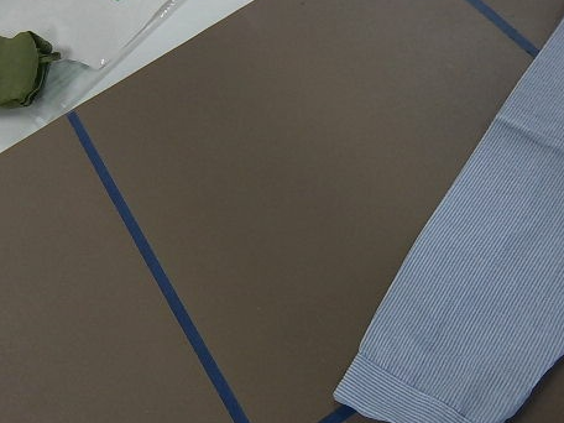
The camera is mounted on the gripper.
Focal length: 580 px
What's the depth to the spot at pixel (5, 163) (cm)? 58.9 centimeters
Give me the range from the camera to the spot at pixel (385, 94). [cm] 54.4 centimeters
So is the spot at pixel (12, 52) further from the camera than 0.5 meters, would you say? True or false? true
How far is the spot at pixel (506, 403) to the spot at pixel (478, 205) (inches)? 6.3 inches
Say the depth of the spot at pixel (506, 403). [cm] 40.5 centimeters
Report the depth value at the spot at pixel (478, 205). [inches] 18.9 inches
